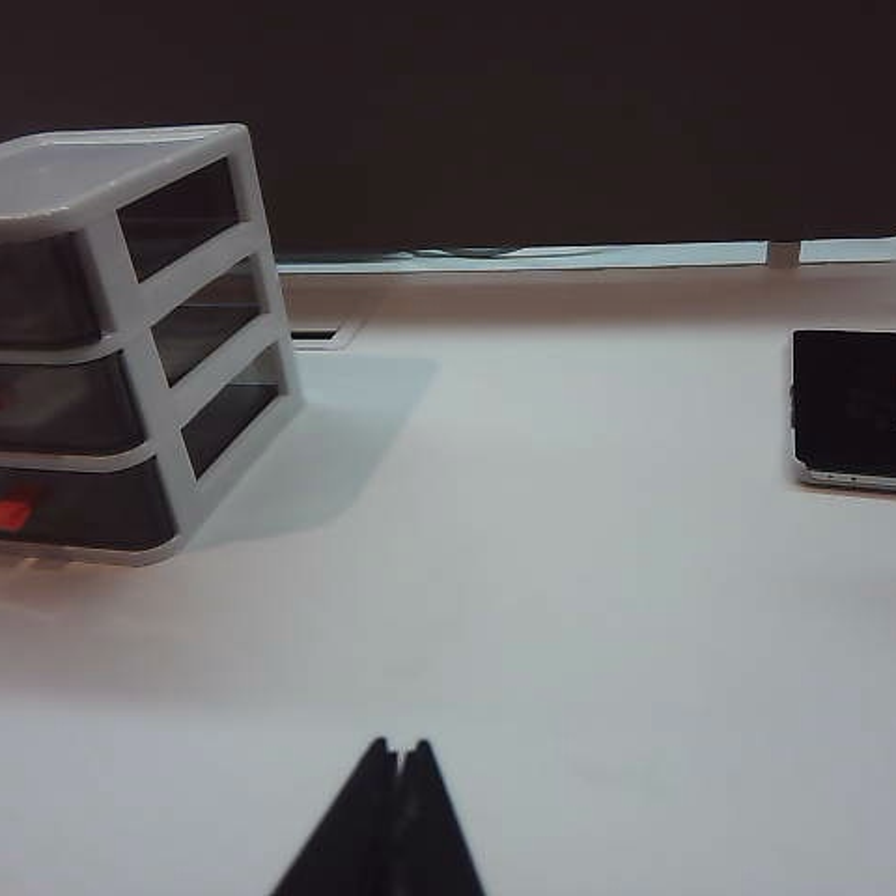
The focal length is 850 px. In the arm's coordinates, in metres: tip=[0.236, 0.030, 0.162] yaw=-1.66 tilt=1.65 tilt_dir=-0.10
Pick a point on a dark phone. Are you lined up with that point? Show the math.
Dark phone: pixel (880, 409)
Spot straight below the gripper: below the picture
Offset right in the picture ≈ 0.194 m
Offset up in the picture ≈ 0.321 m
Picture right, in the arm's axes = (cos(yaw), sin(yaw)) = (cos(-1.66), sin(-1.66)) = (-0.089, -0.996)
Picture up, in the arm's axes = (-sin(yaw), cos(yaw)) = (0.996, -0.089)
Move = offset right * picture right + offset up * picture up = 0.194 * (-0.089, -0.996) + 0.321 * (0.996, -0.089) = (0.302, -0.222) m
Goal = tip + move = (0.236, 0.030) + (0.302, -0.222) = (0.538, -0.192) m
Length of the move = sqrt(0.302^2 + (-0.222)^2) = 0.375 m
Lined up (within 0.02 m)? 0.375 >= 0.02, so no
